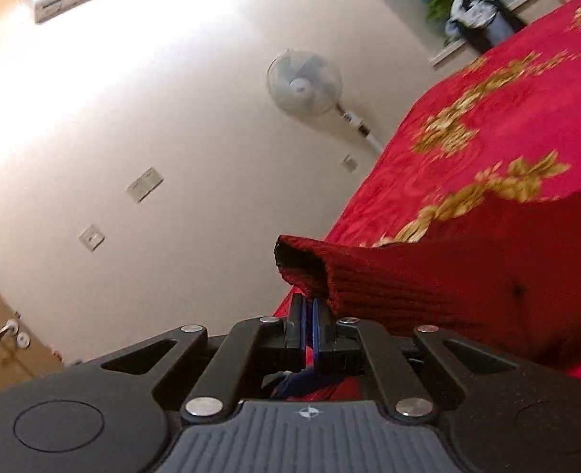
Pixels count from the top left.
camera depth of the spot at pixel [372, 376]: 7.1 cm.
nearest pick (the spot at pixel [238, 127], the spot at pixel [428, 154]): The spot at pixel [428, 154].
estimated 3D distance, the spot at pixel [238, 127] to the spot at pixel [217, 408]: 215.1 cm.
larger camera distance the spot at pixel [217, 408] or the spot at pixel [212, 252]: The spot at pixel [212, 252].
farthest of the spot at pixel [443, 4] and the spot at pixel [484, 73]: The spot at pixel [443, 4].
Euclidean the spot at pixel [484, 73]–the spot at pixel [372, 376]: 127.0 cm.
